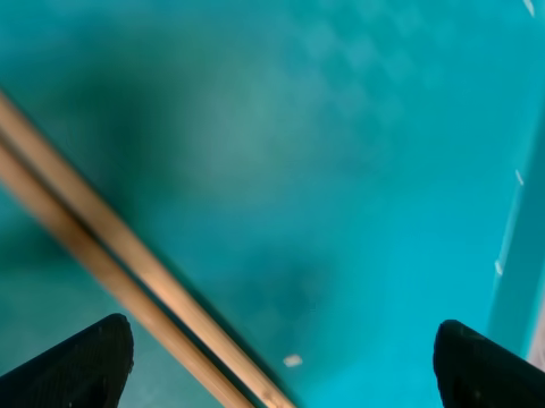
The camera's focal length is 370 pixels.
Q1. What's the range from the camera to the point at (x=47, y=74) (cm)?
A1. 11.1 centimeters from the camera.

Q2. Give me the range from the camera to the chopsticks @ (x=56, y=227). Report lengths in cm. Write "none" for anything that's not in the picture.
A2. Roughly 11.8 centimeters.

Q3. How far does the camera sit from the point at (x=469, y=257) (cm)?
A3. It's roughly 17.1 centimeters from the lens.

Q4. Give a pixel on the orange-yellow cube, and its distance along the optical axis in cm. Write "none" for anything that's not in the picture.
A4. none

